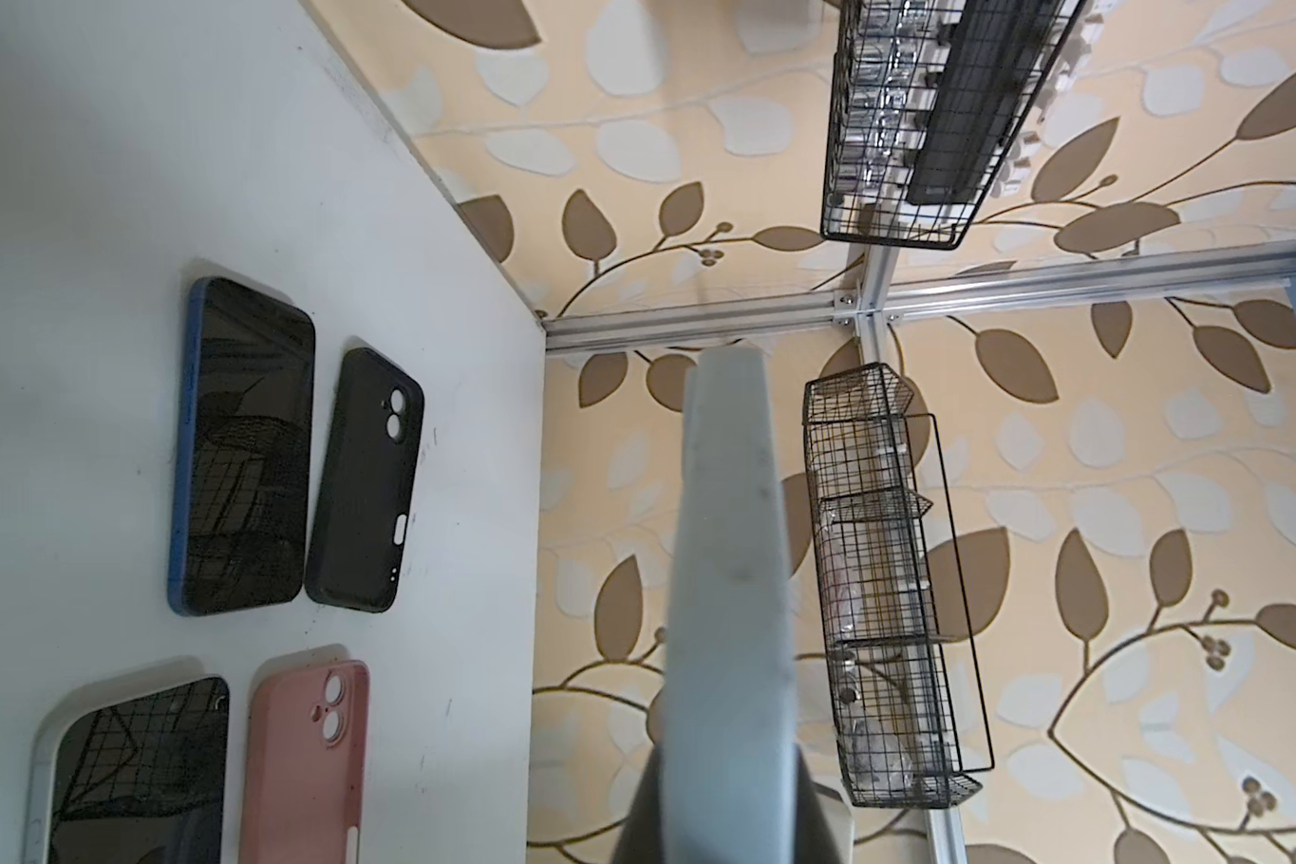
depth of the phone at [250, 338] (m) = 0.32
the phone at [250, 338] grip opening (m) = 0.07
longest side of the phone at [250, 338] (m) = 0.15
d(the phone at [250, 338], the pink case at [301, 805]) (m) = 0.23
